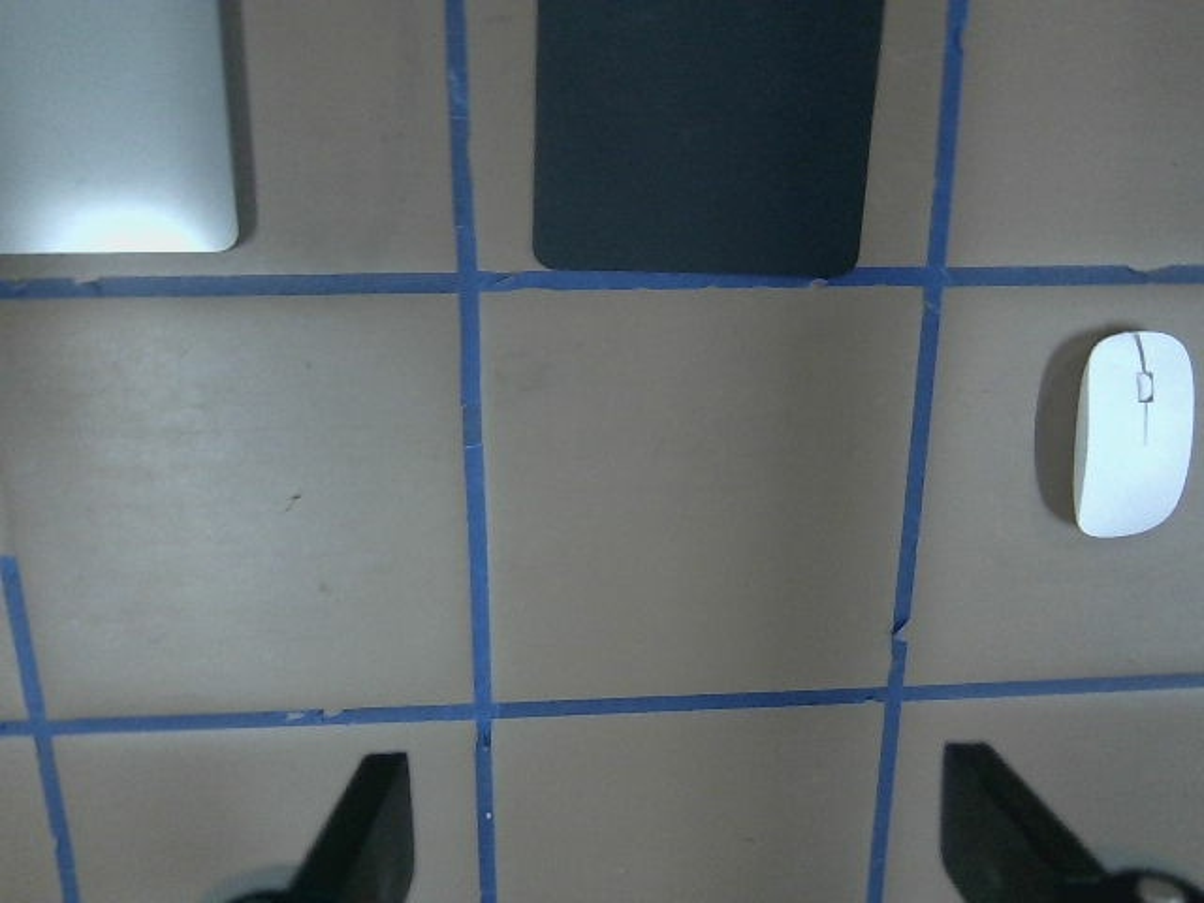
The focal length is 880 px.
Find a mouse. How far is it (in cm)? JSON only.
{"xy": [1139, 384], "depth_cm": 45.0}
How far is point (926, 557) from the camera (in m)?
0.491
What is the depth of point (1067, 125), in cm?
43.7
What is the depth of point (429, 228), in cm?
43.1
